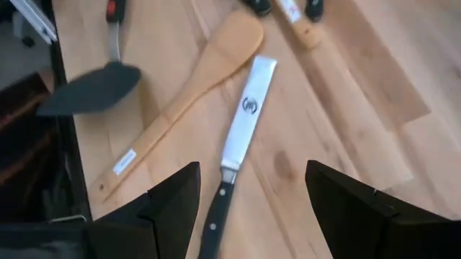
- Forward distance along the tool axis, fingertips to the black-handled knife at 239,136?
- The black-handled knife at 239,136: 146 mm.
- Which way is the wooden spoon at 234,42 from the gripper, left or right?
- Should be left.
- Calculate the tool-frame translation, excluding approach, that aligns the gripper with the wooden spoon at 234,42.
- The gripper should go 12 mm left and 55 mm up.
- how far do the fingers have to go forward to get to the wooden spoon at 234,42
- I'd say 221 mm.
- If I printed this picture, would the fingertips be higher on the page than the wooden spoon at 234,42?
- No.
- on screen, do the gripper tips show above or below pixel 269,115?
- In the photo, the gripper tips are below pixel 269,115.
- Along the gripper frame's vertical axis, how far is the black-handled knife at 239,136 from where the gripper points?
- Move the gripper 43 mm down.
